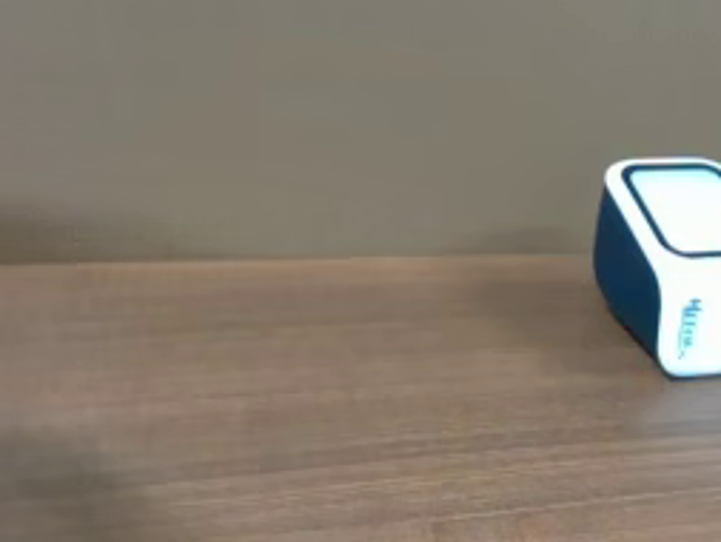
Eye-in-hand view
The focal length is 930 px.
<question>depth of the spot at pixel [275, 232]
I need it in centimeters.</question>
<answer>62.1 cm</answer>
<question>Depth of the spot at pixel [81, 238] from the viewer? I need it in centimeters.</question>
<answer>61.1 cm</answer>
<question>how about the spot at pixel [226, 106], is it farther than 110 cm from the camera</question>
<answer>no</answer>
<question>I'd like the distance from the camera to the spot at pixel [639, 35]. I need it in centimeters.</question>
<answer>59.1 cm</answer>
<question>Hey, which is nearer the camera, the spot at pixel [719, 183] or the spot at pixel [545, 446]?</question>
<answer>the spot at pixel [545, 446]</answer>
